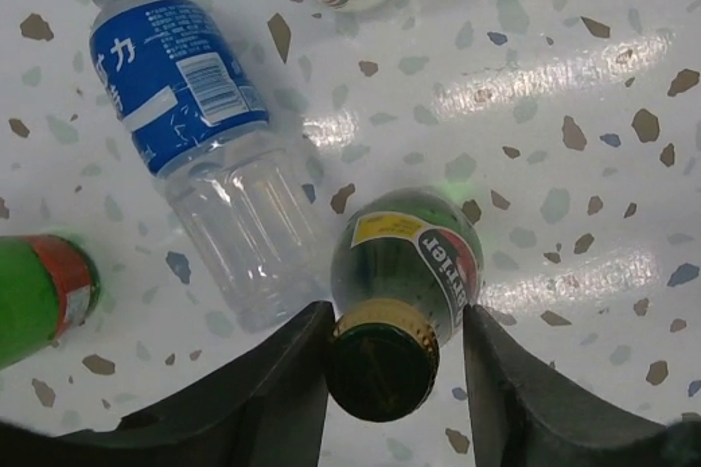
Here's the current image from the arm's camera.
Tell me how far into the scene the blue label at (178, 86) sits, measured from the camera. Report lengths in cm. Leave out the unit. 23.9
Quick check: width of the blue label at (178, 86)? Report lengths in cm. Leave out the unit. 6.0
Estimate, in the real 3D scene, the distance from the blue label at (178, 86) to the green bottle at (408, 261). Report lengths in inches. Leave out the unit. 5.8
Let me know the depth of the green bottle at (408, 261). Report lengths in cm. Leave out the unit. 17.5
